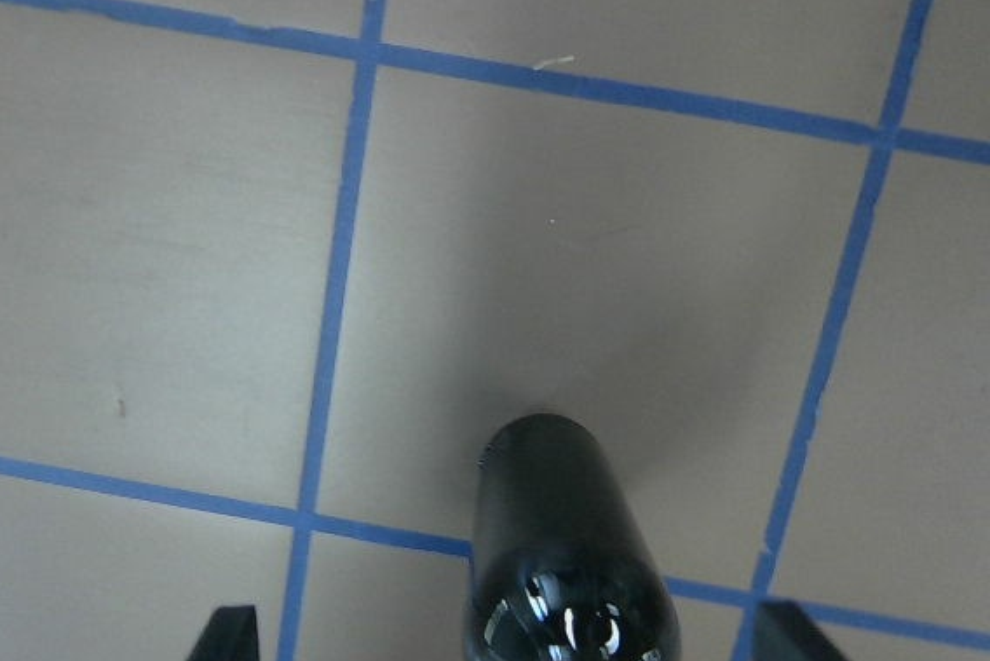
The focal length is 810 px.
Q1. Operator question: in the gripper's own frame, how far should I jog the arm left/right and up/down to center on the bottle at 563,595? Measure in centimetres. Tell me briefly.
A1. Shift 2.8 centimetres to the right and 3.6 centimetres down.

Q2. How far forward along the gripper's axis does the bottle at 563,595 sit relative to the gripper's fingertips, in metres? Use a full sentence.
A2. For the fingertips to be even with the bottle at 563,595, the arm must advance 0.093 metres.

